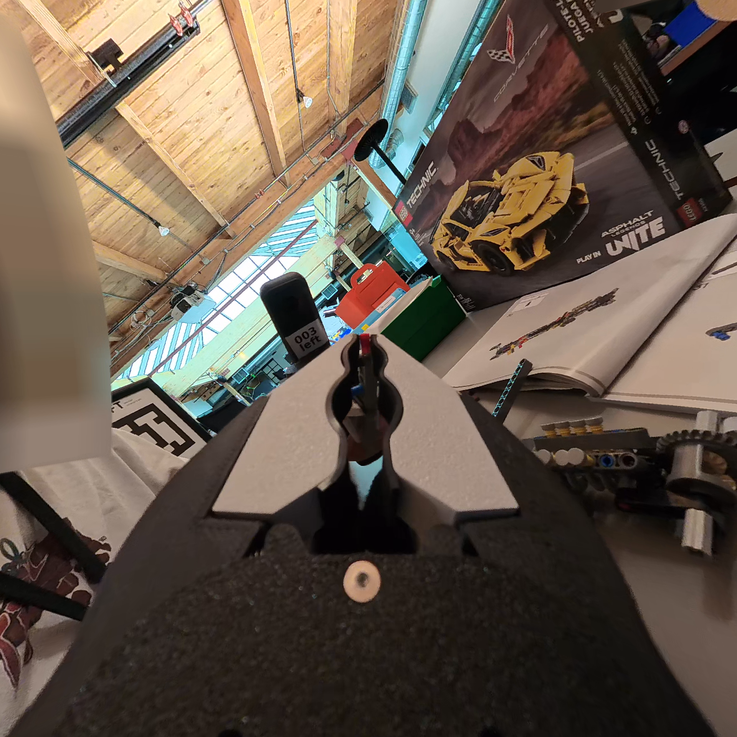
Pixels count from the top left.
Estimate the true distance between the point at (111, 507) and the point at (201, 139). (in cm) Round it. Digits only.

446

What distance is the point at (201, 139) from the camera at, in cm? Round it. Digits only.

347

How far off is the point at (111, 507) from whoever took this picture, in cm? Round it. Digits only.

31

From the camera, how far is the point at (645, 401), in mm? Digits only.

184

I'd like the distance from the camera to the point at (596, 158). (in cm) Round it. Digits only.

29

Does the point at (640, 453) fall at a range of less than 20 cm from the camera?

yes

